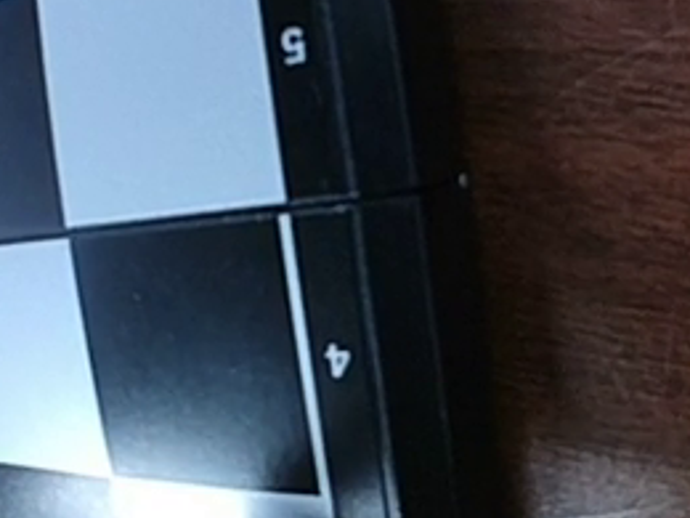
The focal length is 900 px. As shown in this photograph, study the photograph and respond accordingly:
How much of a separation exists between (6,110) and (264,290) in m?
0.045

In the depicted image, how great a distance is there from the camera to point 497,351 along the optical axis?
10.3 centimetres

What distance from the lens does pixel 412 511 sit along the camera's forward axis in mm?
95

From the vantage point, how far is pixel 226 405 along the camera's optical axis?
0.103 m

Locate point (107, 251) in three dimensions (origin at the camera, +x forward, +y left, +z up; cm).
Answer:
(10.7, 2.9, 0.1)

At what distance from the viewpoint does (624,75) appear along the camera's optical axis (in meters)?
0.091

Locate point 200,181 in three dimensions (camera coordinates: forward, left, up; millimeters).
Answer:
(99, 16, 9)

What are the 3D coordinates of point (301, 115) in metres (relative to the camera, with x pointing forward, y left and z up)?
(0.092, 0.005, 0.015)

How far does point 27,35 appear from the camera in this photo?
0.108 metres

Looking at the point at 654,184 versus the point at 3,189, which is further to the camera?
the point at 3,189

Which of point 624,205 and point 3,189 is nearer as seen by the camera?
point 624,205

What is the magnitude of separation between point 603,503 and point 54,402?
0.235ft

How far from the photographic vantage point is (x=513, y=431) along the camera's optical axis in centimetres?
10.4

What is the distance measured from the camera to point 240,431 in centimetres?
10.3

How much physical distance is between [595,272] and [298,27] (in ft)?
0.136

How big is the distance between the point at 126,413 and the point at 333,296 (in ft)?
0.114

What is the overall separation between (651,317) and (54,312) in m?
0.074

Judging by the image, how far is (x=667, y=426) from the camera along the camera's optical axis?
0.312 ft

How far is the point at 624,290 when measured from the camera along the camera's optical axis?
0.095m

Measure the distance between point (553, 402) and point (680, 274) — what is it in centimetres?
2.1
